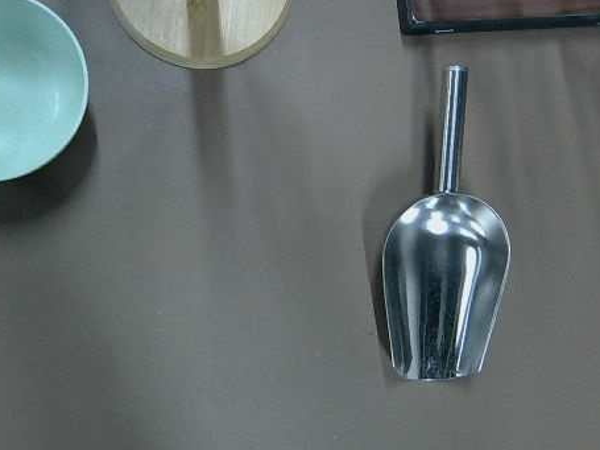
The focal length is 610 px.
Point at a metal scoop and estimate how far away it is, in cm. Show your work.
Pixel: (445, 283)
Endpoints: (400, 213), (509, 242)
Size in pixels = √((509 − 400)² + (242 − 213)²) = 113 px
Real size ≈ 8.4 cm
Depth = focal length × real size / size in pixels = 610 × 8.4 / 113 = 45.3 cm
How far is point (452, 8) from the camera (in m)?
0.504
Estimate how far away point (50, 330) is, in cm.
45.2
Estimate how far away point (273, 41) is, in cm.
49.3
